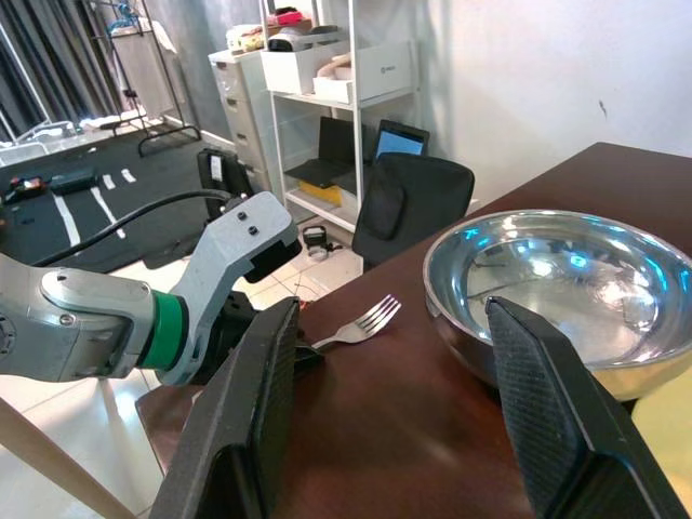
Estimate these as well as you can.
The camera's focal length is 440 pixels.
### What depth does the camera see the surface at (606, 492) at?
[1] 49.9 centimetres
[2] 12.6 centimetres
[3] 6.3 centimetres
[4] 25.1 centimetres
3

### What depth does the camera see the surface at (354, 336) at?
[1] 33.7 centimetres
[2] 17.0 centimetres
1

### What depth does the camera see the surface at (540, 271) at?
[1] 30.7 centimetres
[2] 52.1 centimetres
[3] 88.4 centimetres
1

### What depth does the camera see the surface at (503, 221) at?
[1] 31.1 centimetres
[2] 120.9 centimetres
[3] 15.7 centimetres
[4] 61.3 centimetres
1

### What depth does the camera see the surface at (456, 411) at?
[1] 14.2 centimetres
[2] 27.3 centimetres
2

